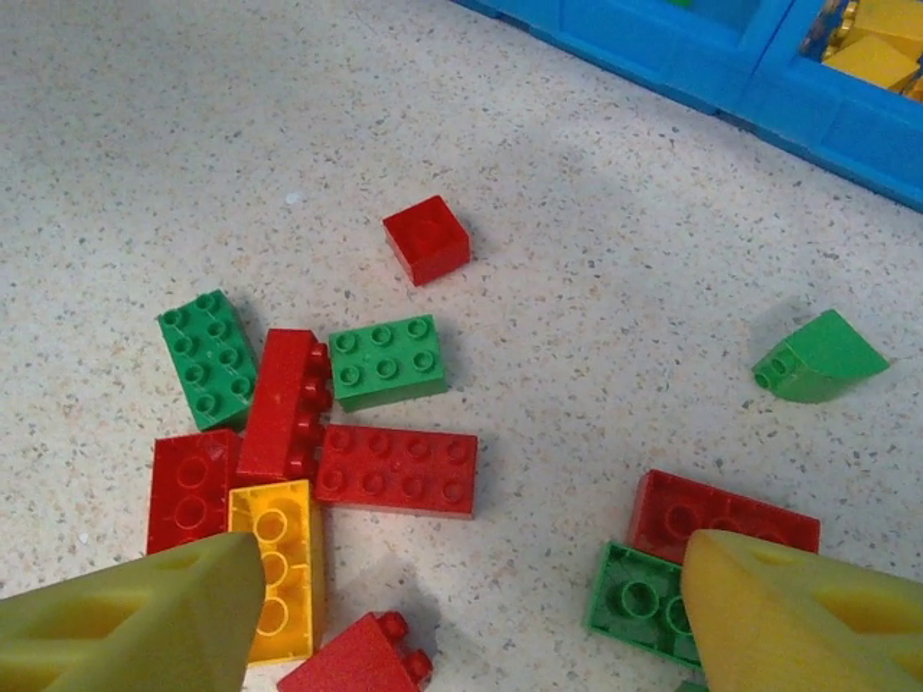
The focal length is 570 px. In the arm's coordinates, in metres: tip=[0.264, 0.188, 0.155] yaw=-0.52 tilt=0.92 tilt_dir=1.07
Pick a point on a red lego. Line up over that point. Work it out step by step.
Red lego: at (414, 472)
Going straight down, the gripper lands at: (481, 603)
Gap right in the image ≈ -0.026 m
Gap up in the image ≈ 0.047 m
Image right, in the arm's axes = (cos(yaw), sin(yaw)) = (cos(-0.52), sin(-0.52)) = (0.868, -0.497)
Image up, in the arm's axes = (-sin(yaw), cos(yaw)) = (0.497, 0.868)
Move = gap right · image right + gap up · image up = -0.026 · (0.868, -0.497) + 0.047 · (0.497, 0.868) = (0.001, 0.054) m
New position = tip + move = (0.264, 0.188) + (0.001, 0.054) = (0.265, 0.242) m
Length of the move = √(0.001² + 0.054²) = 0.054 m
Lined up already (within 0.02 m)? 0.054 ≥ 0.02, so no
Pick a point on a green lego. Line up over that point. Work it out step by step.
Green lego: at (825, 356)
Going straight down, the gripper lands at: (481, 603)
Gap right in the image ≈ 0.141 m
Gap up in the image ≈ 0.089 m
Image right, in the arm's axes = (cos(yaw), sin(yaw)) = (cos(-0.52), sin(-0.52)) = (0.868, -0.497)
Image up, in the arm's axes = (-sin(yaw), cos(yaw)) = (0.497, 0.868)
Move = gap right · image right + gap up · image up = 0.141 · (0.868, -0.497) + 0.089 · (0.497, 0.868) = (0.167, 0.007) m
New position = tip + move = (0.264, 0.188) + (0.167, 0.007) = (0.431, 0.195) m
Length of the move = √(0.167² + 0.007²) = 0.167 m
Lined up already (within 0.02 m)? 0.167 ≥ 0.02, so no
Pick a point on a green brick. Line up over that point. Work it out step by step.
Green brick: at (212, 356)
Going straight down, the gripper lands at: (481, 603)
Gap right in the image ≈ -0.119 m
Gap up in the image ≈ 0.100 m
Image right, in the arm's axes = (cos(yaw), sin(yaw)) = (cos(-0.52), sin(-0.52)) = (0.868, -0.497)
Image up, in the arm's axes = (-sin(yaw), cos(yaw)) = (0.497, 0.868)
Move = gap right · image right + gap up · image up = -0.119 · (0.868, -0.497) + 0.100 · (0.497, 0.868) = (-0.054, 0.146) m
New position = tip + move = (0.264, 0.188) + (-0.054, 0.146) = (0.210, 0.334) m
Length of the move = √((-0.054)² + 0.146²) = 0.156 m
Lined up already (within 0.02 m)? 0.156 ≥ 0.02, so no
